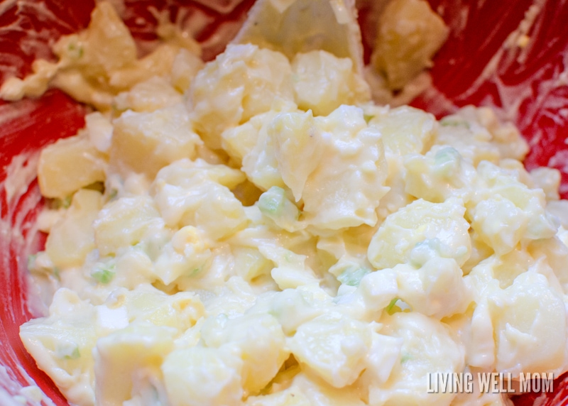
**closer to camera: the surface at <386, 55> or the surface at <385, 206>?**
That's the surface at <385, 206>.

**Tell me the distance from the viewpoint to the surface at <361, 133>.**
18.3 cm.

**distance camera the diced potato chunk at <238, 89>**
Close to 19.6 cm.

**What's the depth to the surface at <549, 41>?**
21.1 cm from the camera.

**How far from the diced potato chunk at <238, 89> is the surface at <386, 55>?**
approx 5.2 cm

**What's the distance between the surface at <549, 41> and the surface at <385, 206>?**
roughly 6.7 cm

